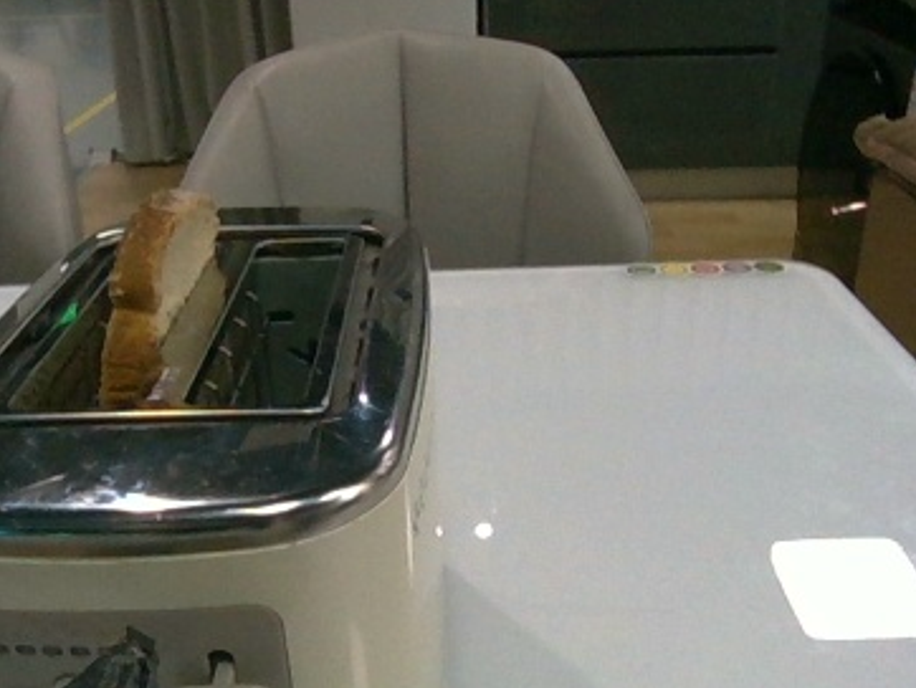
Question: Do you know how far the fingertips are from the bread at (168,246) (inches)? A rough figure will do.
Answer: around 10 in

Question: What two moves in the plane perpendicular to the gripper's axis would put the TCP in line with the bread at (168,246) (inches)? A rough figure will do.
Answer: left by 4 in, down by 2 in

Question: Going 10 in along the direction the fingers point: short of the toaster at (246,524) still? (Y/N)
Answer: N

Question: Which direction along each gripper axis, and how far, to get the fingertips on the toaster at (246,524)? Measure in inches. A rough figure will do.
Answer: left by 2 in, down by 3 in, forward by 5 in

